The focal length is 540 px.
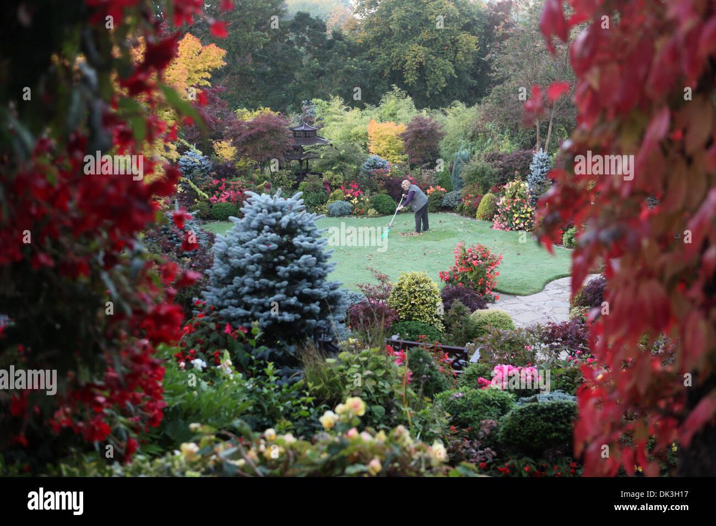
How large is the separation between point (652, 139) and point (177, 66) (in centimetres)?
821

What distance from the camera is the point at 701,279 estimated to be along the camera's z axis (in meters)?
1.08

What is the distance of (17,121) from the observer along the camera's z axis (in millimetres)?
1146

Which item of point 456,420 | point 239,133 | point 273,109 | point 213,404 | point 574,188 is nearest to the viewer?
point 574,188

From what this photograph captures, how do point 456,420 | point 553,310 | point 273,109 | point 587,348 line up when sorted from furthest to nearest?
point 273,109 > point 553,310 > point 587,348 > point 456,420

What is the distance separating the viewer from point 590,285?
7113 mm

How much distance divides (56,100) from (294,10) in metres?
44.6

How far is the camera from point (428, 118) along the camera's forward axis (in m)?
20.1

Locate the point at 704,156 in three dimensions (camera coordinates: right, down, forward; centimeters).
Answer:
(75, -23, 115)

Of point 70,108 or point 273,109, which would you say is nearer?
point 70,108

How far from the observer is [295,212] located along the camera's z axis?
4926 mm

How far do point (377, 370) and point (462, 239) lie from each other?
9508 mm

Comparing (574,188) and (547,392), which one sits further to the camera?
(547,392)

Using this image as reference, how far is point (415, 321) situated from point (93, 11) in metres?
5.89

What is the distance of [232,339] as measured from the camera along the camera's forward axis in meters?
4.19

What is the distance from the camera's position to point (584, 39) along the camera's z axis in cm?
130

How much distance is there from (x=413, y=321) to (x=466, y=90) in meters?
25.2

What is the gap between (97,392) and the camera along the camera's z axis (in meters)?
2.01

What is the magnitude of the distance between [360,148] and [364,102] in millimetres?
10893

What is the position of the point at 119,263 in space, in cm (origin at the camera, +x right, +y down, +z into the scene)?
(-68, 0, 153)

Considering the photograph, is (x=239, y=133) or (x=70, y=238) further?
(x=239, y=133)

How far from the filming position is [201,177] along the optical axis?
16.4 meters

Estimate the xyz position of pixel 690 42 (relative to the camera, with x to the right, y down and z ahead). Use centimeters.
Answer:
(64, -42, 103)
